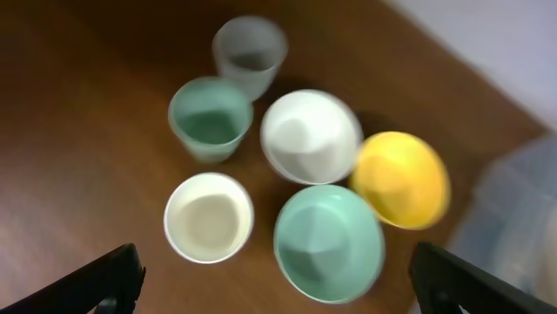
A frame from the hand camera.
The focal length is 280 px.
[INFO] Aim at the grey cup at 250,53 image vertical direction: up
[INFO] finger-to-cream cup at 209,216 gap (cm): 24
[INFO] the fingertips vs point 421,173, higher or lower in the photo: lower
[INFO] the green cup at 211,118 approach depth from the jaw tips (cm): 26
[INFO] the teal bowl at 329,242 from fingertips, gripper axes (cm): right by 6; down by 17; forward by 19
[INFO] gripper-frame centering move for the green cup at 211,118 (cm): left by 8; down by 4
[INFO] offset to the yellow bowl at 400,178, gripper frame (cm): right by 17; down by 13; forward by 27
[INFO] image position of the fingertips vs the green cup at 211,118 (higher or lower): lower
